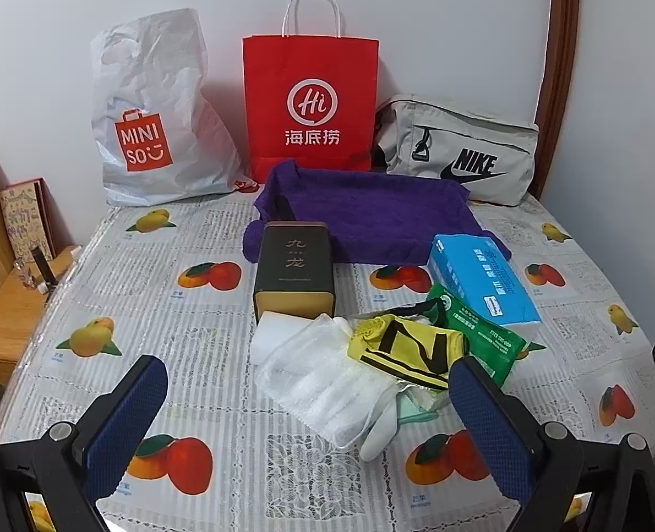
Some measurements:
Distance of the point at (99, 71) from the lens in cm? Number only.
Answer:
35.4
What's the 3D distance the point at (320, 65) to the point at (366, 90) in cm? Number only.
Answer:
9.1
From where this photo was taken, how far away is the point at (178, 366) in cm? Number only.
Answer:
30.6
